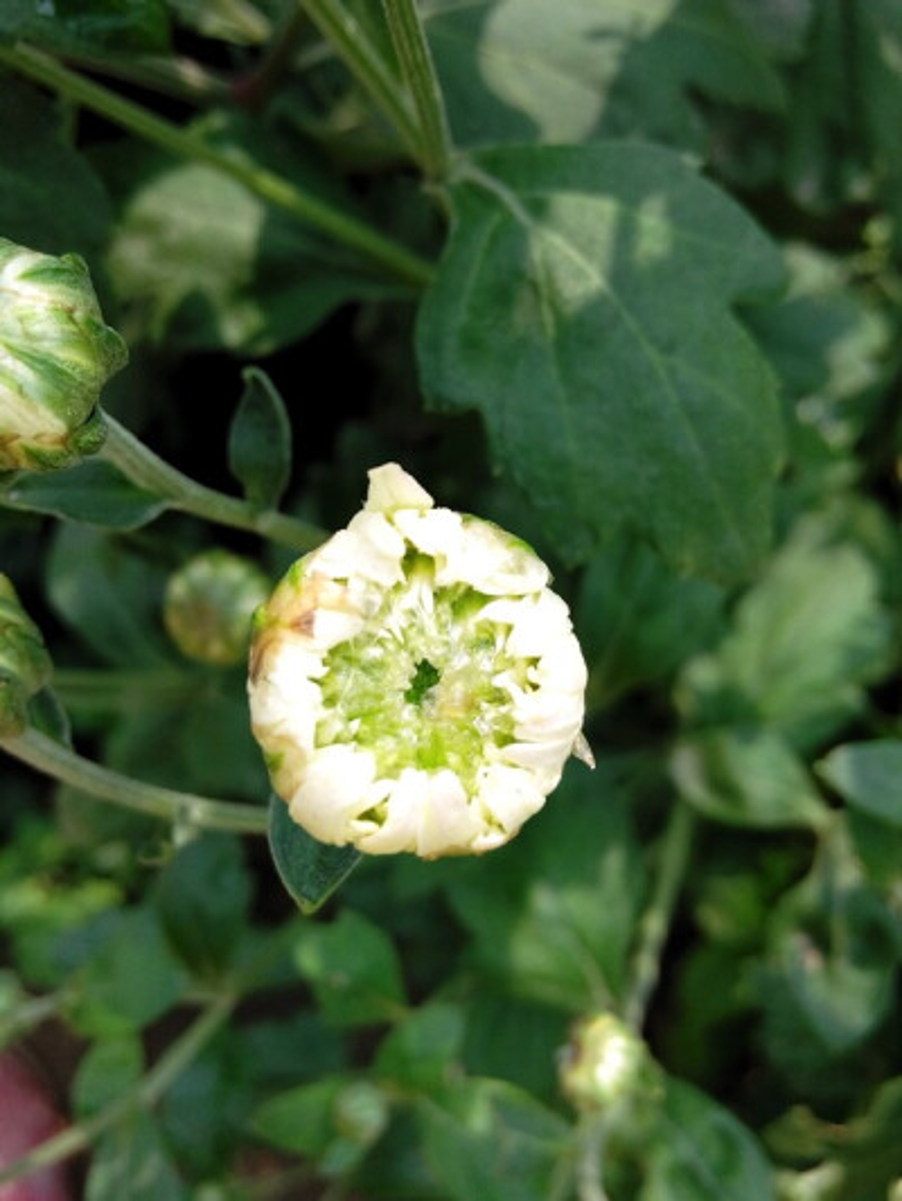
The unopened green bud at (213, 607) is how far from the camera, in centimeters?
20.1
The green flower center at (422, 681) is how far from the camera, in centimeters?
15.6
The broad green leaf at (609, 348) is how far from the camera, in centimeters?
19.2
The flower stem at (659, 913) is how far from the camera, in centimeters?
23.9
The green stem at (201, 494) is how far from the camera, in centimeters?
17.2
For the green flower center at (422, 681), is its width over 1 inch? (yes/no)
no
